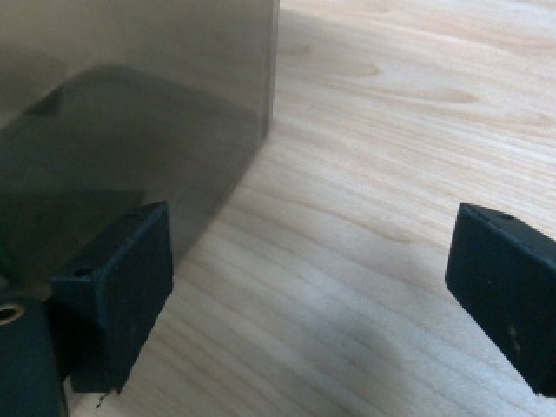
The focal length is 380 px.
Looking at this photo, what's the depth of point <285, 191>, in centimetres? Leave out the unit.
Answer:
15.9
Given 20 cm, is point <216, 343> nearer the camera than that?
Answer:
Yes.
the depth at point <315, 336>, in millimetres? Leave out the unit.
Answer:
124
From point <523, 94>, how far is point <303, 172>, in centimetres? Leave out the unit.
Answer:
12.2
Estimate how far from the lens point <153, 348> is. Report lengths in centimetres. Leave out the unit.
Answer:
12.3
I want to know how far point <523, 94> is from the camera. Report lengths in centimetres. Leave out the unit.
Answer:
18.9
